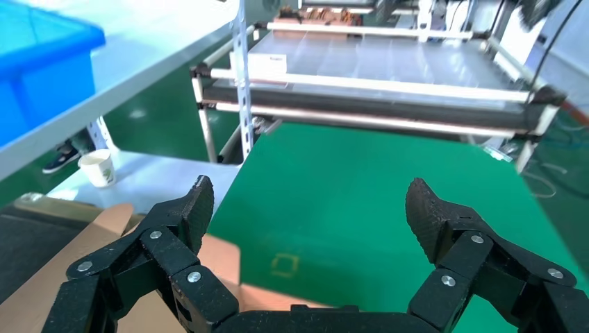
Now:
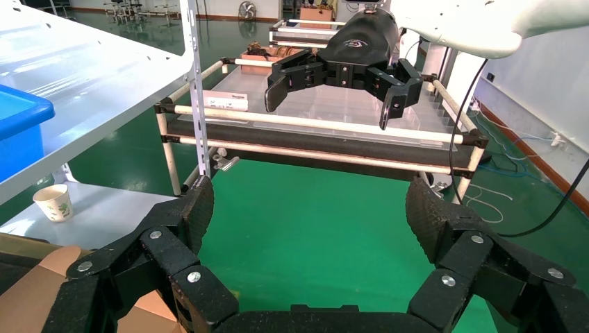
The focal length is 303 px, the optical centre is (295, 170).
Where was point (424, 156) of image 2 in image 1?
[484, 118]
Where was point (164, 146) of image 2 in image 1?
[200, 113]
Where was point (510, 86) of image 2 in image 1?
[567, 46]
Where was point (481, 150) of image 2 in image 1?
[555, 109]
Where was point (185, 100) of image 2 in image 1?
[223, 62]
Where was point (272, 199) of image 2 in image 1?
[322, 162]
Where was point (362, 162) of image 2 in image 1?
[412, 126]
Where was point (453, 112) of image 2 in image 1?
[516, 69]
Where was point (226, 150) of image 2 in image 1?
[263, 117]
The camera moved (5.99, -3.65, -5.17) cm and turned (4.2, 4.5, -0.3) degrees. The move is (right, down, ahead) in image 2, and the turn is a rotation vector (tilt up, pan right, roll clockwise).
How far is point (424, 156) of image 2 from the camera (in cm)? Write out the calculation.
Match in image 1: (484, 118)
Lens distortion: small
With the camera's turn undone = (484, 118) rotated by (-4.2, -4.5, 0.3) degrees = (451, 143)
Parallax in x = 451 - 424 = 27 px
Pixels from centre = 451 - 295 = 156 px
Depth = (focal length · move right - pixels from centre · move ahead) / parallax = (303 · 5.99 - 156 · (-5.17)) / 27 = (1814.97 - (-806.52)) / 27 = 2621.49 / 27 = 97.1 cm
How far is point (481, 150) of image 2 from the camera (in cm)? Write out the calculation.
Match in image 1: (555, 109)
Lens distortion: small
With the camera's turn undone = (555, 109) rotated by (-4.2, -4.5, 0.3) degrees = (514, 136)
Parallax in x = 514 - 481 = 33 px
Pixels from centre = 514 - 295 = 219 px
Depth = (focal length · move right - pixels from centre · move ahead) / parallax = (303 · 5.99 - 219 · (-5.17)) / 33 = (1814.97 - (-1132.23)) / 33 = 2947.2 / 33 = 89.3 cm
